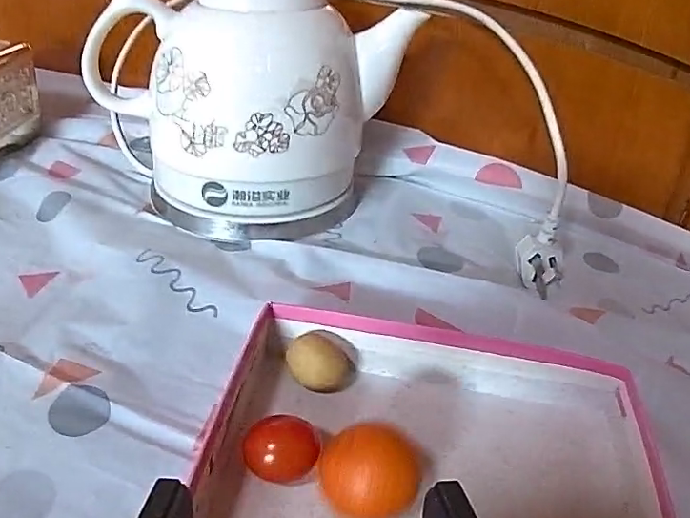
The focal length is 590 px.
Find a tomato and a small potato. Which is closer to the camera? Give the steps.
Tomato: pixel (280, 449), depth ~ 21.7 cm
Small potato: pixel (317, 359), depth ~ 26.3 cm
Depths: 21.7 < 26.3
Closer: tomato
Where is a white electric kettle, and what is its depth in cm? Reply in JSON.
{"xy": [259, 101], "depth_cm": 32.0}
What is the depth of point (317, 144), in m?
0.347
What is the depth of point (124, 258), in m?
0.339
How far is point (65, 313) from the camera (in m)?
0.304
